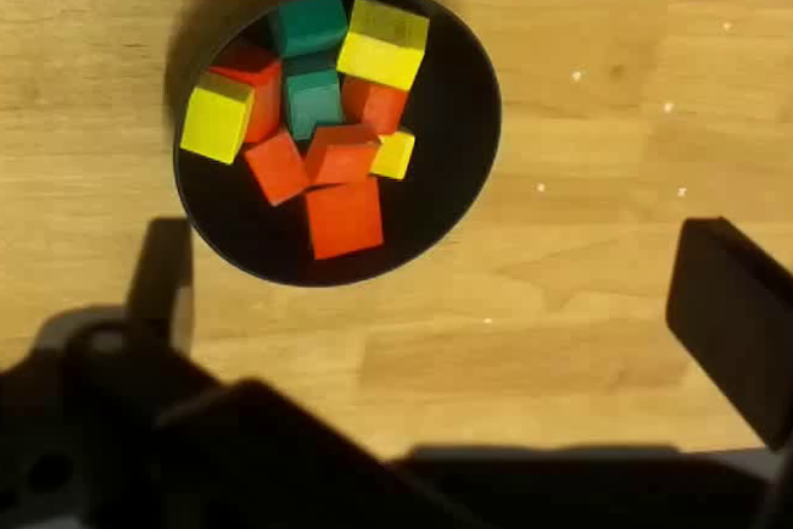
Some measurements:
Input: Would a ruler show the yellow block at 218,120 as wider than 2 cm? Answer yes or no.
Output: Yes
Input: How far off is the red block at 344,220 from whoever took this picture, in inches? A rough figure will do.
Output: About 20 in
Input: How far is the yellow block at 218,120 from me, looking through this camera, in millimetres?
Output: About 453 mm
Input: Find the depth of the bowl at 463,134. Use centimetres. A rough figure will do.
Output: About 50 cm
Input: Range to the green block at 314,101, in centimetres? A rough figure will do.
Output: About 48 cm
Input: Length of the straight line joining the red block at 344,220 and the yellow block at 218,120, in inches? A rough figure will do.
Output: About 4 in
